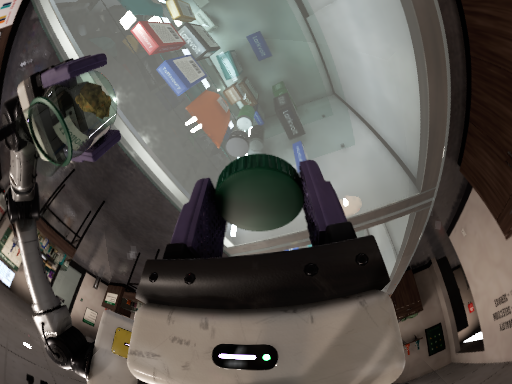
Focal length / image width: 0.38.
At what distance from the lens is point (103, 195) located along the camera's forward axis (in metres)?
1.878

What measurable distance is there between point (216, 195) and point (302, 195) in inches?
2.05

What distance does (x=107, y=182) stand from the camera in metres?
1.724

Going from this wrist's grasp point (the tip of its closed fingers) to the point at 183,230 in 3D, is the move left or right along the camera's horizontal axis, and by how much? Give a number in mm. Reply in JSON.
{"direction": "left", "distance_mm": 38}

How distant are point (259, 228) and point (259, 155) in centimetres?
5.4

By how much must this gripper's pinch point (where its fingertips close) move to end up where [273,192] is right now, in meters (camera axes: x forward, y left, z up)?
(-0.017, -0.008, -0.001)

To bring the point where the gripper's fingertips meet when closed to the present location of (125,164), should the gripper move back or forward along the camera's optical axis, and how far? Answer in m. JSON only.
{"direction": "forward", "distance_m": 1.418}

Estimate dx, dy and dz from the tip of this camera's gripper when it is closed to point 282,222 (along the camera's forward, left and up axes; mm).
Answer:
(2, -16, -22)

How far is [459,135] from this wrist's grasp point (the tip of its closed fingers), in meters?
2.216

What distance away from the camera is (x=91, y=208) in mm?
2094

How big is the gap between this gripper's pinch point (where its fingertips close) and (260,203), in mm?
13

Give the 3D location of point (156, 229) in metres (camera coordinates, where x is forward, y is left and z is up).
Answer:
(2.246, 1.275, -0.480)

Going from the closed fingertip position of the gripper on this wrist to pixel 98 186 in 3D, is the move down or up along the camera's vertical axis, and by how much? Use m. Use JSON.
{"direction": "up", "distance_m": 0.064}

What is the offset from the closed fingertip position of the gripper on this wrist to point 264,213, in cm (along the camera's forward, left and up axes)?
(-0.4, -0.3, -1.5)

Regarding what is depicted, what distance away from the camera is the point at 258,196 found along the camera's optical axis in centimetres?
11.7

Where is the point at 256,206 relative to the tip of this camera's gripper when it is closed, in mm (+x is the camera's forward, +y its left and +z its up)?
(-9, 2, -10)

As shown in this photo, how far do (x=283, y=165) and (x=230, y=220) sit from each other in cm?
5.2

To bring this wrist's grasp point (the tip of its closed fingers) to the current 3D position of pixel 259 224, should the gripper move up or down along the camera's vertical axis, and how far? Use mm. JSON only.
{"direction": "down", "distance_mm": 23}

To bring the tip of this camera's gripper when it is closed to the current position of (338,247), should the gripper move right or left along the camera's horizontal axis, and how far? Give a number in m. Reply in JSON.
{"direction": "right", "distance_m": 0.026}

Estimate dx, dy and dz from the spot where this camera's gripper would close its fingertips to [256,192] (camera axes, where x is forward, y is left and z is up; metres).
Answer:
(-0.017, 0.002, -0.001)
